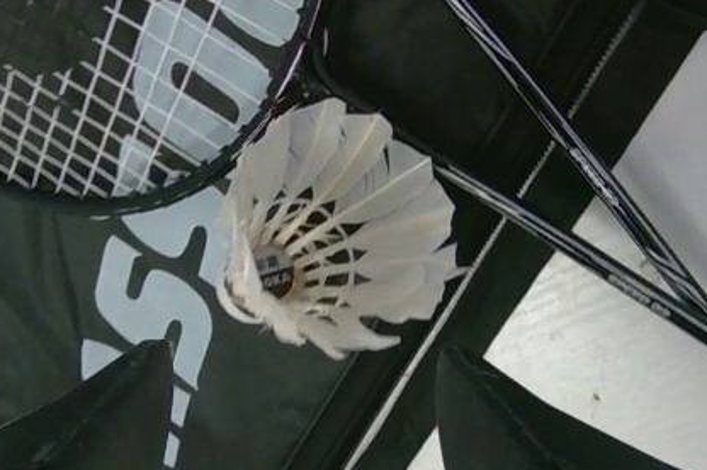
Which way must the white shuttlecock move to reach the racket shafts, left or right? Answer: Right
If the gripper fingers can only open to 97mm, is the white shuttlecock narrow enough to fit between them? (Y/N) Answer: Y
